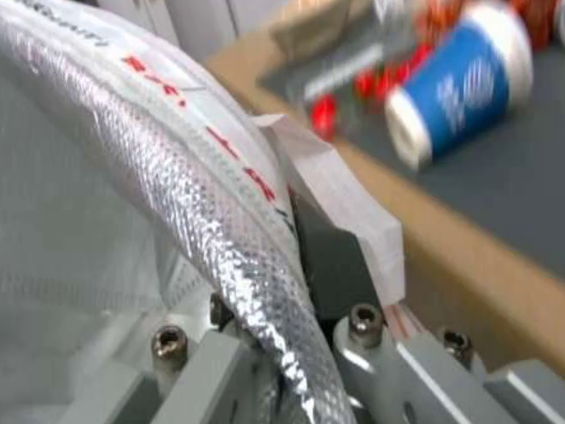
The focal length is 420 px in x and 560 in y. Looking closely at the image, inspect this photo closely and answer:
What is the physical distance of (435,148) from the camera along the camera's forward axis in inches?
16.98

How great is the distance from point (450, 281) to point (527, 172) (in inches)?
4.86

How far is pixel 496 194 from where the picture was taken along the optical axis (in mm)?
383

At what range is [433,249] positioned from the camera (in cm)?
36.4

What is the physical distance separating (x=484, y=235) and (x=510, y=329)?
80 millimetres

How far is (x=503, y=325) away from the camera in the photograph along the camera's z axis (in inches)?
11.56

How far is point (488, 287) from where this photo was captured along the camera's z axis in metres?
0.316

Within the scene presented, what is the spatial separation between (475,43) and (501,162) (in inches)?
3.59

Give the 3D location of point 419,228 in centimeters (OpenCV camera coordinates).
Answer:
(12.3, 1.1, 38.6)

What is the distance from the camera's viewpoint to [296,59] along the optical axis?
2.552ft

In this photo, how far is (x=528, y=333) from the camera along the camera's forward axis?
0.281m

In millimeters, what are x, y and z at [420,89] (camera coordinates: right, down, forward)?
(135, -91, 419)

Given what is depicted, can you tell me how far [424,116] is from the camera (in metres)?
0.417

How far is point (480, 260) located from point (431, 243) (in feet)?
0.141

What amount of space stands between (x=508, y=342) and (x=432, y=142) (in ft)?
0.593

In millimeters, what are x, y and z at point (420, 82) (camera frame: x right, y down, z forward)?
(135, -96, 419)

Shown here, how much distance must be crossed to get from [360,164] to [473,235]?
157 millimetres

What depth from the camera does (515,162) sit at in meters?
0.402
